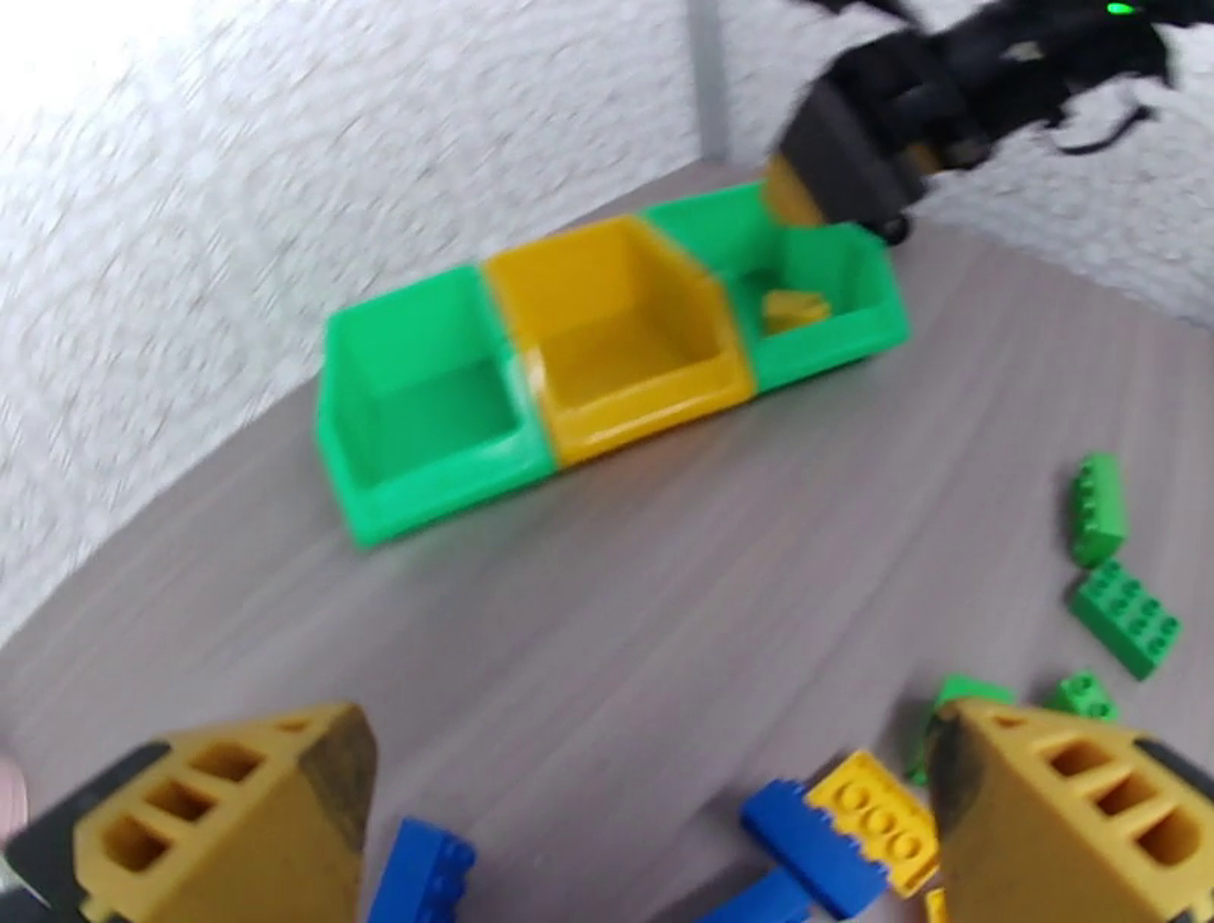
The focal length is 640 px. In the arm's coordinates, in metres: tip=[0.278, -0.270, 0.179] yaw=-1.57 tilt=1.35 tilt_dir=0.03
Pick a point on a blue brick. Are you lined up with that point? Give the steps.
Blue brick: pixel (812, 844)
Going straight down, the gripper lands at: (691, 893)
Offset right in the image: about 0.045 m
Offset up in the image: about 0.010 m
Image right, in the arm's axes = (cos(yaw), sin(yaw)) = (cos(-1.57), sin(-1.57)) = (0.001, -1.000)
Image up, in the arm's axes = (-sin(yaw), cos(yaw)) = (1.000, 0.001)
Move = offset right * image right + offset up * image up = 0.045 * (0.001, -1.000) + 0.010 * (1.000, 0.001) = (0.010, -0.045) m
New position = tip + move = (0.278, -0.270) + (0.010, -0.045) = (0.288, -0.315) m
Length of the move = sqrt(0.010^2 + (-0.045)^2) = 0.046 m
Lined up (within 0.02 m)? 0.046 >= 0.02, so no
